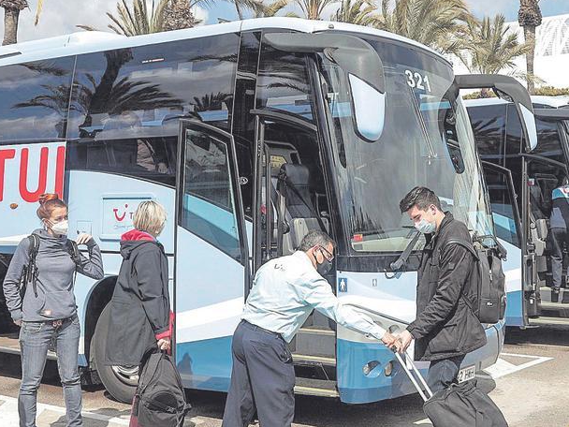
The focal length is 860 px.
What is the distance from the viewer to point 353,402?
693 centimetres

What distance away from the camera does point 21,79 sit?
382 inches

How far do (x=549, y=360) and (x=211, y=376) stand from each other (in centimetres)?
511

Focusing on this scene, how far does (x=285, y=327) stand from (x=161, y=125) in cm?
310

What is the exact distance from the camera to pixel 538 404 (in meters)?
8.26

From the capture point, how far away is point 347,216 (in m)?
7.02

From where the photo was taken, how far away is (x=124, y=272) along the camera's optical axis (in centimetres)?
641

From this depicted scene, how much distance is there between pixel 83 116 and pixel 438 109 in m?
3.58

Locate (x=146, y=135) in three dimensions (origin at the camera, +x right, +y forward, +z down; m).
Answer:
(-1.30, 8.29, -0.74)

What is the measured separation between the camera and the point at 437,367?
18.9ft

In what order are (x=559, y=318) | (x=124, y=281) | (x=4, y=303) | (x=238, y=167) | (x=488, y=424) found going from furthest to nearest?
(x=559, y=318)
(x=4, y=303)
(x=238, y=167)
(x=124, y=281)
(x=488, y=424)

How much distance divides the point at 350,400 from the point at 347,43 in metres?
2.88

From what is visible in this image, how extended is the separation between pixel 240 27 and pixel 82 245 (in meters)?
2.50

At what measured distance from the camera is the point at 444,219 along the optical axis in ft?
19.6

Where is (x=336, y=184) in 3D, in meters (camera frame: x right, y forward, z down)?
(0.42, 7.02, -0.24)

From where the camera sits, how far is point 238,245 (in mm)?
7498

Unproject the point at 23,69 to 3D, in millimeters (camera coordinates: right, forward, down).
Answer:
(-2863, 9729, -1576)

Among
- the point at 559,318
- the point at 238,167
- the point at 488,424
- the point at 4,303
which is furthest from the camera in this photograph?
the point at 559,318

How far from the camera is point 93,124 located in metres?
8.80

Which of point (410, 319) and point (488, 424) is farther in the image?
point (410, 319)

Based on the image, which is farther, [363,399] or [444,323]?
[363,399]

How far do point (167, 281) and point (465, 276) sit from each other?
7.22 feet

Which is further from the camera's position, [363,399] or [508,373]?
[508,373]
